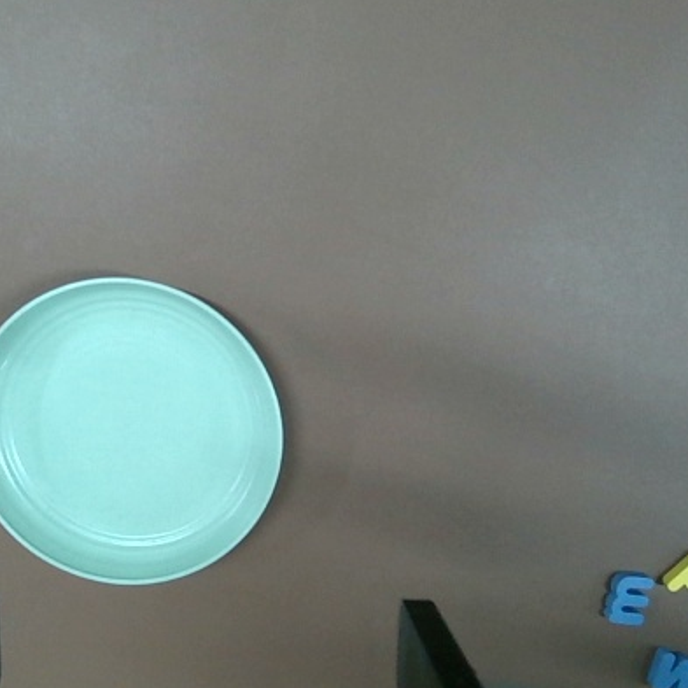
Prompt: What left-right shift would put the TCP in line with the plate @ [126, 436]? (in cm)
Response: 6.6 to the left

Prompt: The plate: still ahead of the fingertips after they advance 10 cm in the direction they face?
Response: Yes

